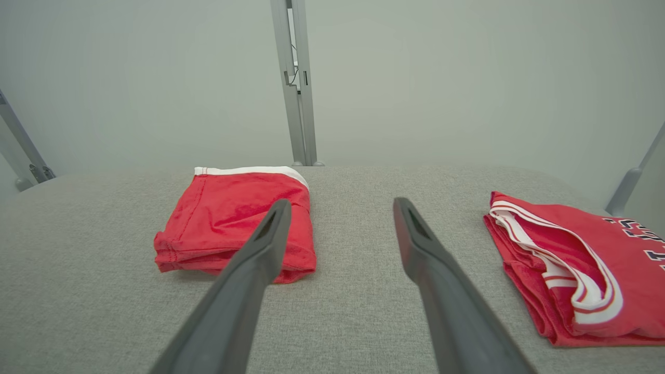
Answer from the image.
[INFO] measured depth of point (x=240, y=51): 26.2 in
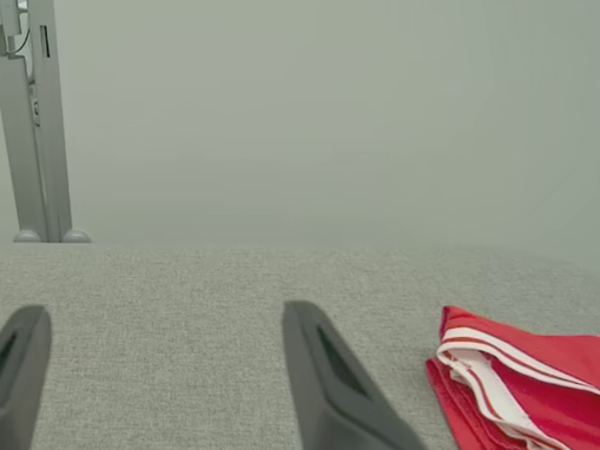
[INFO] measured depth of point (x=151, y=265): 17.2 in
